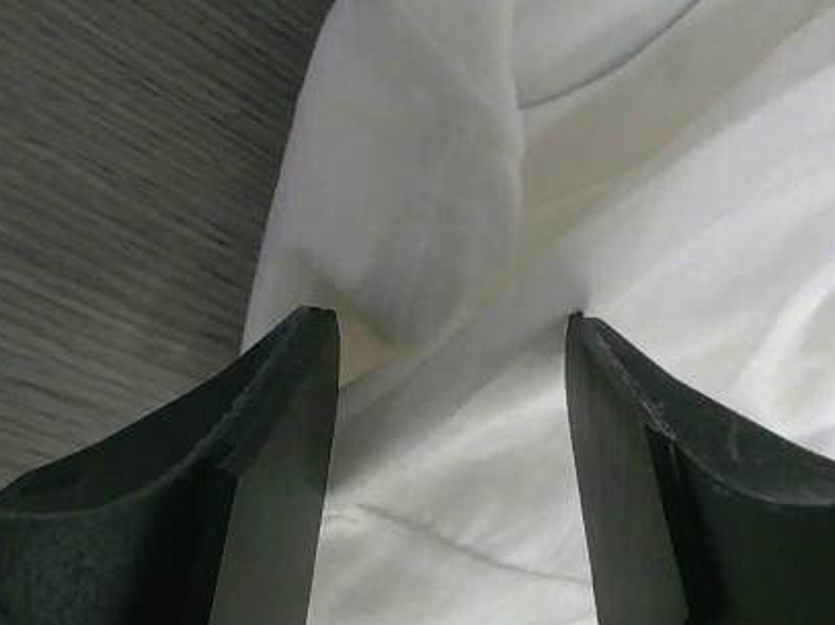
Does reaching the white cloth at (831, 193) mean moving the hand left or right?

right

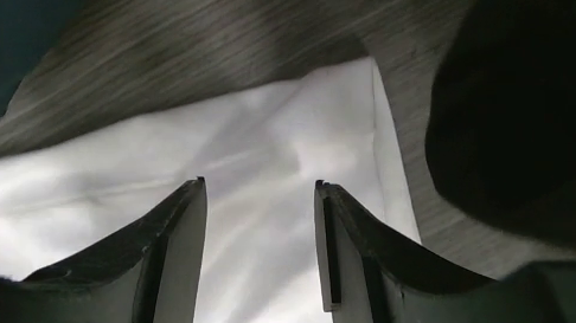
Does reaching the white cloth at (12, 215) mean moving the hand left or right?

left

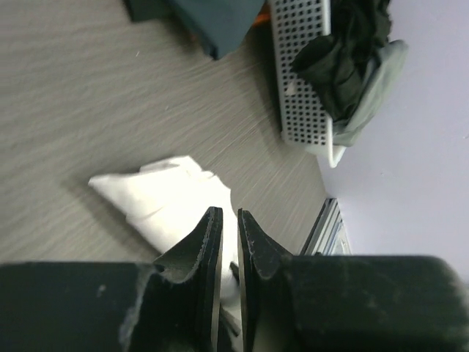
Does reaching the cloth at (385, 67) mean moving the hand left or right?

right

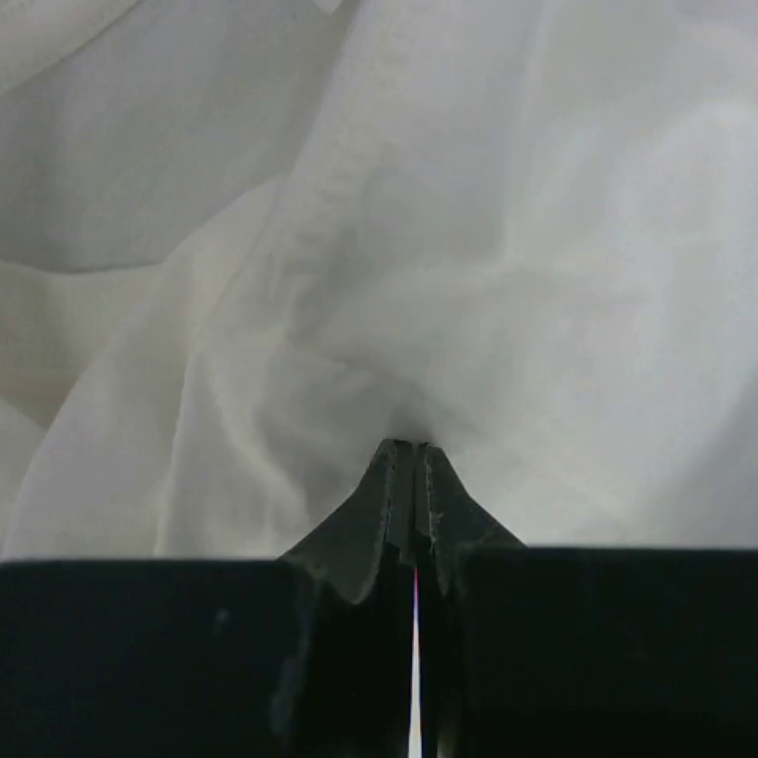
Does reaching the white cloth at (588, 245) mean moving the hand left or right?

right

